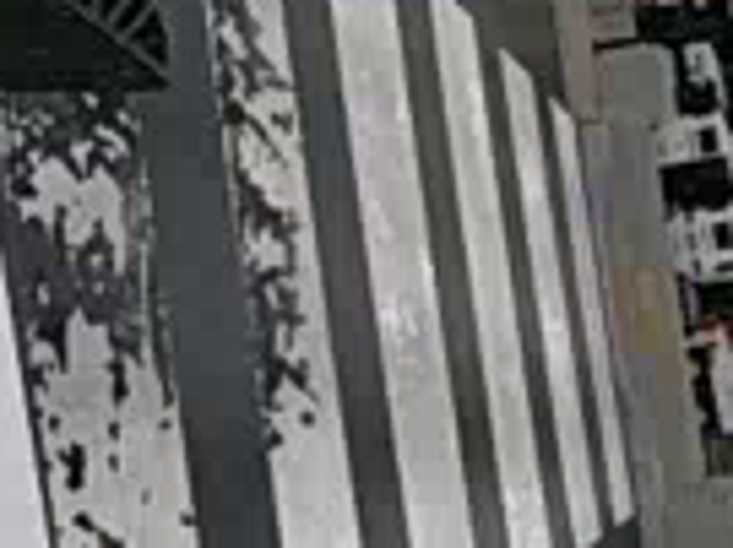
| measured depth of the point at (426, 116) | 13.4 feet |
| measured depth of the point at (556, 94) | 20.6 feet |
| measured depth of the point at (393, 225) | 11.8 feet |
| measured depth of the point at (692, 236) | 29.6 feet |
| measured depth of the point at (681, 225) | 29.8 feet |
